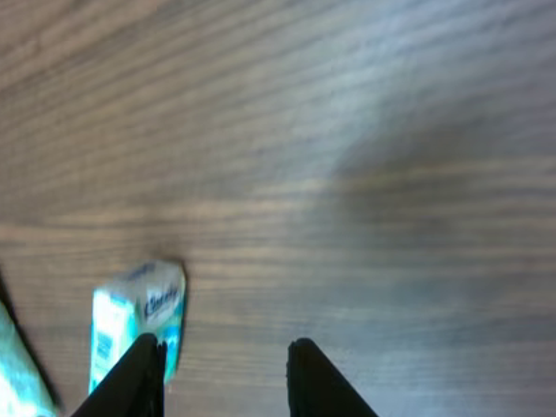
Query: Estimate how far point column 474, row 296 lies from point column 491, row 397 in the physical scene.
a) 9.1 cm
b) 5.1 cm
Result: b) 5.1 cm
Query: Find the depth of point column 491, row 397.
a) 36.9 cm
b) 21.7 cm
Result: b) 21.7 cm
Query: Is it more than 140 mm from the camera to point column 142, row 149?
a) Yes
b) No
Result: a) Yes
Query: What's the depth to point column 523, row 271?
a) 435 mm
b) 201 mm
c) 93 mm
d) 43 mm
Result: b) 201 mm
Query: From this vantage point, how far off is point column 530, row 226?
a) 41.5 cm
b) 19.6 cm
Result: b) 19.6 cm
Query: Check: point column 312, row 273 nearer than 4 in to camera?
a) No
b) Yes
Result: a) No
